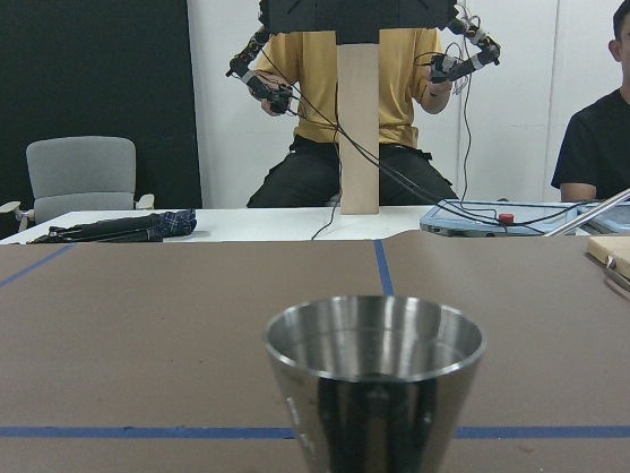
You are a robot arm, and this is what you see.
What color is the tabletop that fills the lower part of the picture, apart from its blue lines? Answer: Brown
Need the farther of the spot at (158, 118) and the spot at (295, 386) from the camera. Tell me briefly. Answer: Looks like the spot at (158, 118).
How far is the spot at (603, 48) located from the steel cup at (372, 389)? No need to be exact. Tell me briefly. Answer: Roughly 2.7 m in a straight line.
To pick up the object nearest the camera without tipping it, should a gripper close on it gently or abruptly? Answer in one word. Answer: Gently
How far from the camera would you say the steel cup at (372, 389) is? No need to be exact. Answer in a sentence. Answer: I'd say 0.2 m.
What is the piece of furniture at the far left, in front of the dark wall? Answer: It is a grey office chair with armrests.
